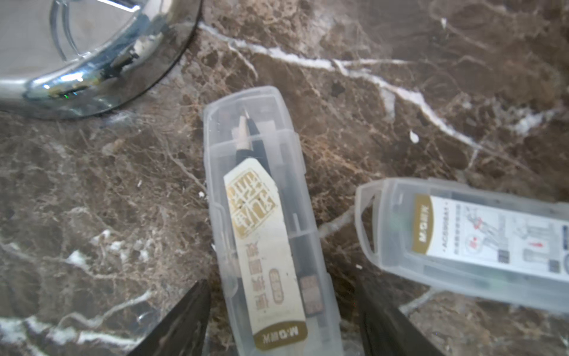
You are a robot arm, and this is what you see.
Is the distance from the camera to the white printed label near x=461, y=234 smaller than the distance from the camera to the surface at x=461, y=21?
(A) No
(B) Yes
(B)
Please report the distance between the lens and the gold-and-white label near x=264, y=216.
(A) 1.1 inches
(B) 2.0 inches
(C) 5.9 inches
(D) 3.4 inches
(D)
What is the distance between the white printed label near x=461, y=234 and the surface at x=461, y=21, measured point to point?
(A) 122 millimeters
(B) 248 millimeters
(A)
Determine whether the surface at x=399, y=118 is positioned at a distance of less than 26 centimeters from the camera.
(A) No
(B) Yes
(B)
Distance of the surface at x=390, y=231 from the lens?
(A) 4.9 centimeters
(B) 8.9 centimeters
(B)
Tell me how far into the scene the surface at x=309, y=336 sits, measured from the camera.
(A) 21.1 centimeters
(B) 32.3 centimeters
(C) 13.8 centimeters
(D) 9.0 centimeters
(D)
